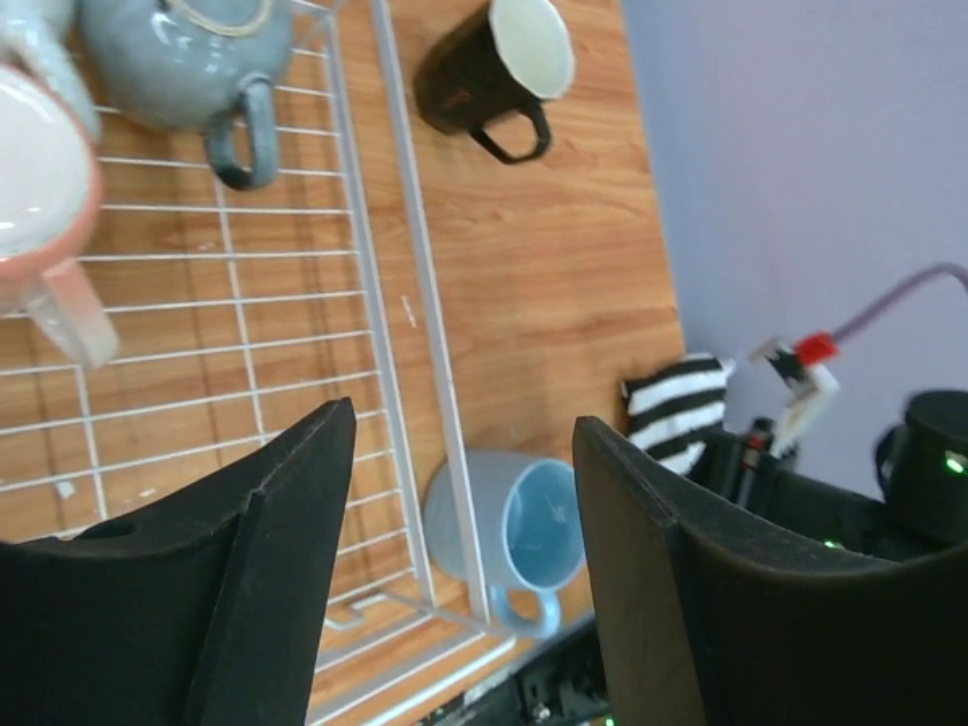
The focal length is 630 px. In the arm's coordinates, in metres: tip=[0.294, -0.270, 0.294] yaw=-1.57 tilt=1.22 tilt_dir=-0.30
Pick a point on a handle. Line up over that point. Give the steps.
Handle: pixel (252, 104)
Where the gripper would land: (157, 457)
Offset right in the image ≈ -0.009 m (measured in the arm's xy plane; from this camera angle, the point appears right of the landing spot)
Offset up in the image ≈ 0.163 m
Image right, in the arm's axes = (cos(yaw), sin(yaw)) = (cos(-1.57), sin(-1.57)) = (0.001, -1.000)
Image up, in the arm's axes = (-sin(yaw), cos(yaw)) = (1.000, 0.001)
Move = offset right × image right + offset up × image up = -0.009 × (0.001, -1.000) + 0.163 × (1.000, 0.001) = (0.163, 0.009) m
Target = tip + move = (0.294, -0.270) + (0.163, 0.009) = (0.457, -0.261) m
Length of the move = √(0.163² + 0.009²) = 0.163 m
Lined up already (within 0.02 m)? 0.163 ≥ 0.02, so no
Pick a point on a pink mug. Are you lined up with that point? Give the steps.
Pink mug: pixel (20, 170)
Where the gripper would land: (157, 457)
Offset right in the image ≈ -0.092 m
Offset up in the image ≈ 0.091 m
Image right, in the arm's axes = (cos(yaw), sin(yaw)) = (cos(-1.57), sin(-1.57)) = (0.001, -1.000)
Image up, in the arm's axes = (-sin(yaw), cos(yaw)) = (1.000, 0.001)
Move = offset right × image right + offset up × image up = -0.092 × (0.001, -1.000) + 0.091 × (1.000, 0.001) = (0.091, 0.092) m
Target = tip + move = (0.294, -0.270) + (0.091, 0.092) = (0.385, -0.178) m
Length of the move = √(0.091² + 0.092²) = 0.129 m
Lined up (within 0.02 m)? 0.129 ≥ 0.02, so no
